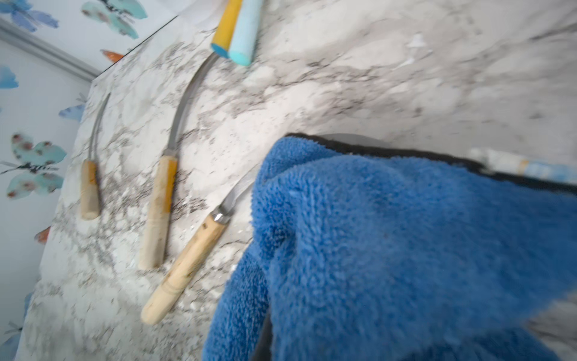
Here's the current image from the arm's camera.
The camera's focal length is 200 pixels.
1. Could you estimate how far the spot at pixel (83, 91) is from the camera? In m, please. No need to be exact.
Roughly 0.57 metres.
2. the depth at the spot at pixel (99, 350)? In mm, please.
Somewhere near 269 millimetres.
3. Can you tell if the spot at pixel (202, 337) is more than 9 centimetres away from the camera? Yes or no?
Yes.
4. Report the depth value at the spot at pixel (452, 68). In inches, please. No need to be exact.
5 inches or so.
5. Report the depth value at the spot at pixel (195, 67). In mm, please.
It's roughly 300 millimetres from the lens.
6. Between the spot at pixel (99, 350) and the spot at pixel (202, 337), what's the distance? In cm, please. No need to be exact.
Roughly 20 centimetres.
